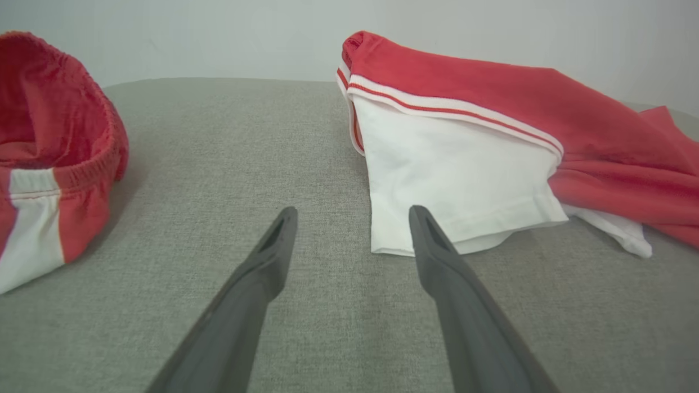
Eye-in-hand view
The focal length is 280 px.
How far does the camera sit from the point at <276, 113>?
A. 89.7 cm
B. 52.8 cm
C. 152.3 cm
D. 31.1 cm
D.
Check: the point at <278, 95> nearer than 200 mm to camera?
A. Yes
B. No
B.
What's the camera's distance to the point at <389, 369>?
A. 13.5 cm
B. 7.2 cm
A.
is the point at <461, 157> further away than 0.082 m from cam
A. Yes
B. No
A.
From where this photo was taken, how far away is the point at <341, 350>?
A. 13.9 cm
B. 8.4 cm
A.
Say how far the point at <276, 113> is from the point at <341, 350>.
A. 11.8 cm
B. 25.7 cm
B.
